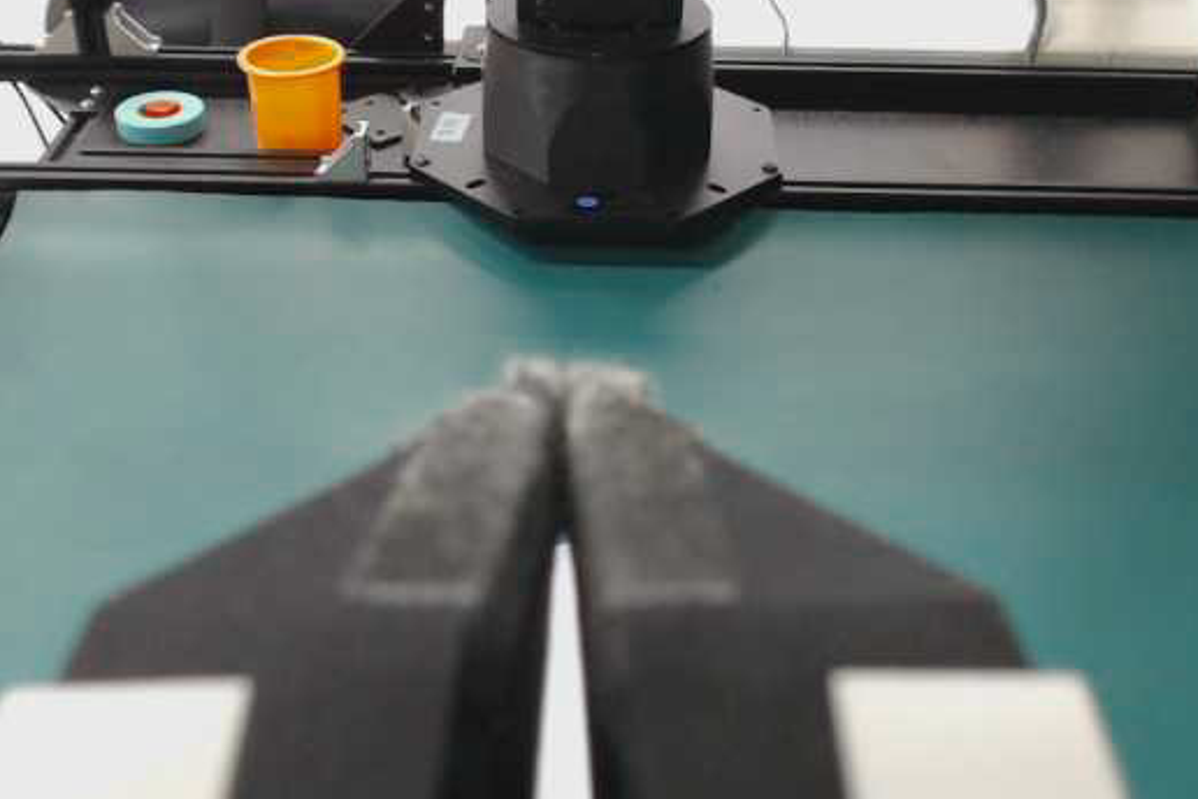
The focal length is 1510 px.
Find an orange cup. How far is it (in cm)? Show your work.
Position in the image: (293, 89)
Edges: (249, 96), (342, 96)
Size in pixels = 342 - 249 = 93 px
Actual size: about 5.3 cm
Depth = focal length * actual size / size in pixels = 1510 * 5.3 / 93 = 86.1 cm
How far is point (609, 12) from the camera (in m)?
0.74
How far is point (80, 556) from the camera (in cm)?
57.2
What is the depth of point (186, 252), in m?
0.78
